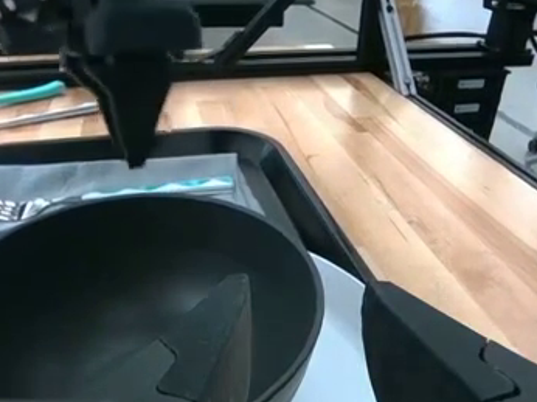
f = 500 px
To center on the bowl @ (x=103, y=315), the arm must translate left.
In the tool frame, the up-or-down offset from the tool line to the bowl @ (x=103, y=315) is 89 millimetres down.
